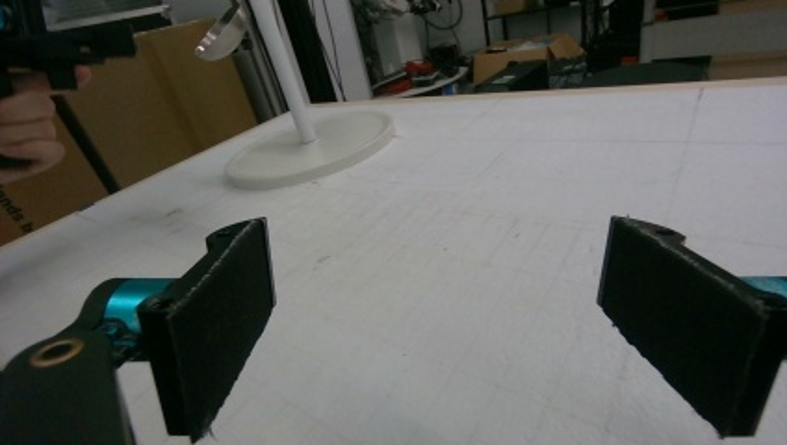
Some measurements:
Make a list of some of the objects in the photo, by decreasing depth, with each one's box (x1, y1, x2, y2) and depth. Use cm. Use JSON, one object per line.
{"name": "open cardboard box", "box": [473, 33, 585, 83], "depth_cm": 259.4}
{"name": "large brown cardboard box", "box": [67, 20, 256, 187], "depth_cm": 189.1}
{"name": "white mug tree stand", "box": [225, 0, 394, 189], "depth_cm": 46.2}

